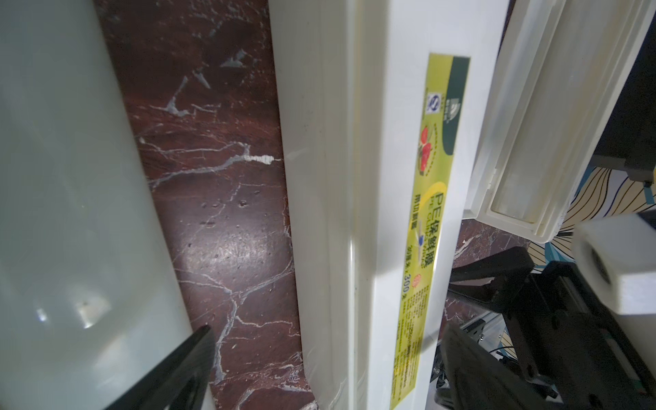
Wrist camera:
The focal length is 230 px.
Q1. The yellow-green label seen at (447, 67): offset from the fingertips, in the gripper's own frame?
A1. Right by 0.048 meters, up by 0.092 meters, forward by 0.043 meters.

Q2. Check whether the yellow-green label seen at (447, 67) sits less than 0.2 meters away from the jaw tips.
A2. Yes.

